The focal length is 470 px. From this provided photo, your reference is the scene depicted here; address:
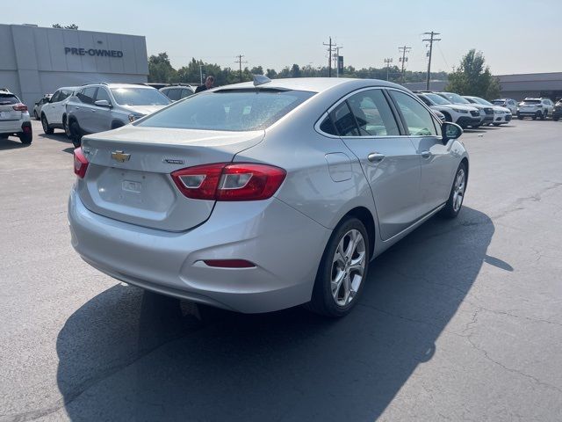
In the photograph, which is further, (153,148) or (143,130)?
(143,130)

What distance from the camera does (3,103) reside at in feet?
43.1

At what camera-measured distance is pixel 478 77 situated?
171ft

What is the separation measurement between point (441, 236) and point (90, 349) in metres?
4.00

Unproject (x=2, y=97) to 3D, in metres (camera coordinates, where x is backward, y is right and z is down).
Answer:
(-13.34, -7.92, -3.23)

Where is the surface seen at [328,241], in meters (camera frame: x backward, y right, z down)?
(-3.18, 0.32, 0.21)

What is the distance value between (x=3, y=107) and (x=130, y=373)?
12.9 m

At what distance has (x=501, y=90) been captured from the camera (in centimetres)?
6419

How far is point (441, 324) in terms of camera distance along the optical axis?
3461mm

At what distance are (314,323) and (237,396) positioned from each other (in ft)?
3.20

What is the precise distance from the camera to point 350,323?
3.46 metres

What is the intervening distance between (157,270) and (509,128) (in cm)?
2642

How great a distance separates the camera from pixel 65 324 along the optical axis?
338 centimetres

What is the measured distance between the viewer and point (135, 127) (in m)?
3.67

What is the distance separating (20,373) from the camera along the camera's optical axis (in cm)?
282

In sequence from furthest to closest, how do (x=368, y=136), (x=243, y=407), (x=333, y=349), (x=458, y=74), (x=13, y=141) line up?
(x=458, y=74), (x=13, y=141), (x=368, y=136), (x=333, y=349), (x=243, y=407)

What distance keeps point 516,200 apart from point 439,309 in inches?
181

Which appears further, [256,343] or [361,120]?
[361,120]

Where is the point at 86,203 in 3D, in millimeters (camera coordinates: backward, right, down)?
(-3287, -1362, -52)

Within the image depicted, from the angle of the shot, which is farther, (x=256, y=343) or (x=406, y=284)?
(x=406, y=284)

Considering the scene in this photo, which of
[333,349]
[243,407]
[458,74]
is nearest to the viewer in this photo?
[243,407]

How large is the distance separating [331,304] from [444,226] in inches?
122

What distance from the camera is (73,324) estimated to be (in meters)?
3.38
